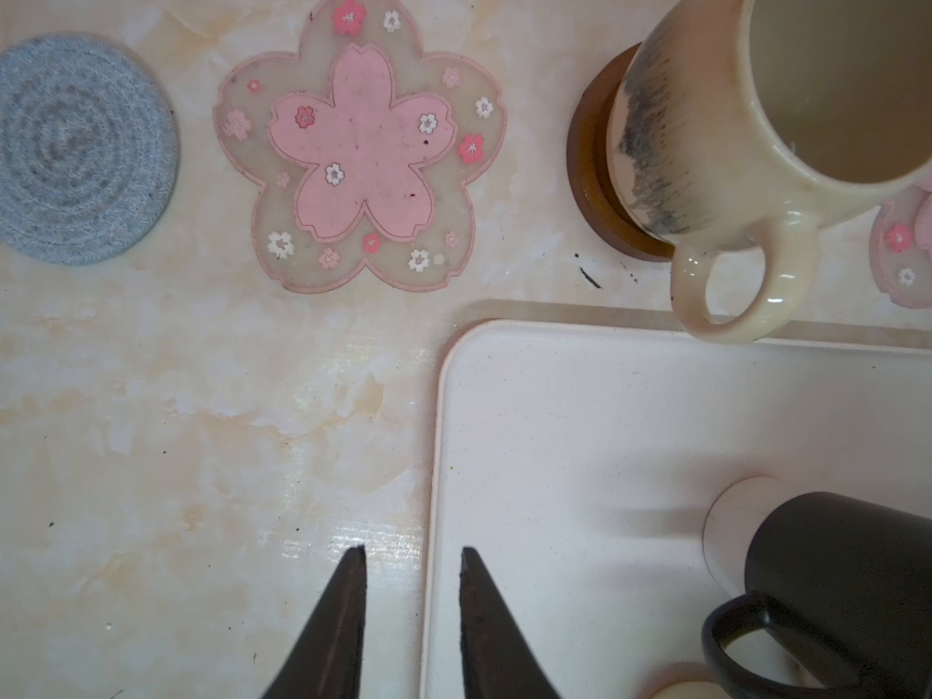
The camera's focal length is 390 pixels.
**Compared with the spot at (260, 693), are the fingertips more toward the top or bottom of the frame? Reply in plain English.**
The fingertips are closer to the top edge than the spot at (260, 693).

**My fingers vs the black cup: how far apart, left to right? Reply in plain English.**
That's 6.8 in to the right.

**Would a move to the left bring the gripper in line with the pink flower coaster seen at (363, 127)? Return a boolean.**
true

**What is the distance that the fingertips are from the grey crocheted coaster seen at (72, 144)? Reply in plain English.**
Something like 9.9 in.

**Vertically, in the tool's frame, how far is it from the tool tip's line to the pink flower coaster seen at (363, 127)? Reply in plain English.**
3.5 in up in the tool frame.

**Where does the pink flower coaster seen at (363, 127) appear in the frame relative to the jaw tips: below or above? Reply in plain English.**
The pink flower coaster seen at (363, 127) appears above the jaw tips in the frame.

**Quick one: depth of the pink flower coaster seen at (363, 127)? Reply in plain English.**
I'd estimate 8.3 in.

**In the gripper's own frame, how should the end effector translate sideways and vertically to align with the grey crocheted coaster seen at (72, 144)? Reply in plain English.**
You'd move 6.7 in to the left and 3.3 in up.

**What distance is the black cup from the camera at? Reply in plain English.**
Depth: 5.9 in.

